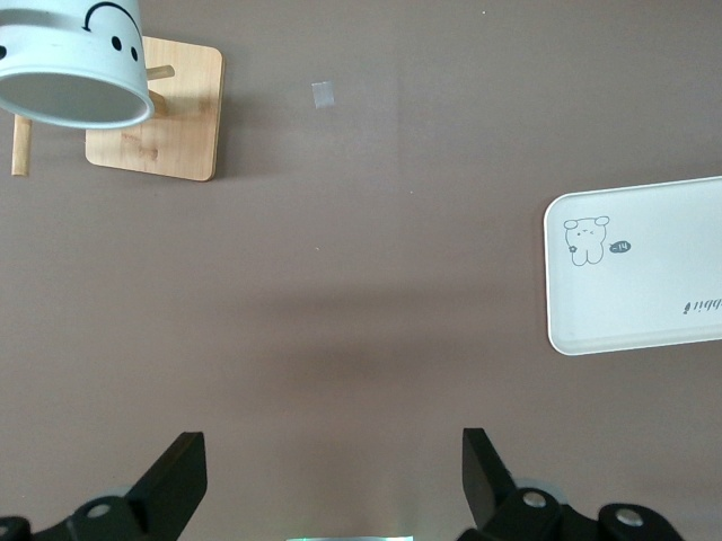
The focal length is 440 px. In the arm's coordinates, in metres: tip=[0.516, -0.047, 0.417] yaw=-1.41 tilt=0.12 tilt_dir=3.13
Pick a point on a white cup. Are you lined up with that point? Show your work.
White cup: at (71, 55)
Going straight down, the gripper lands at: (362, 257)
Offset right in the picture ≈ -0.165 m
Offset up in the picture ≈ 0.176 m
Picture right, in the arm's axes = (cos(yaw), sin(yaw)) = (cos(-1.41), sin(-1.41)) = (0.160, -0.987)
Picture up, in the arm's axes = (-sin(yaw), cos(yaw)) = (0.987, 0.160)
Move = offset right × picture right + offset up × picture up = -0.165 × (0.160, -0.987) + 0.176 × (0.987, 0.160) = (0.147, 0.191) m
New position = tip + move = (0.516, -0.047) + (0.147, 0.191) = (0.663, 0.144) m
Length of the move = √(0.147² + 0.191²) = 0.241 m
Lined up (within 0.02 m)? 0.241 ≥ 0.02, so no
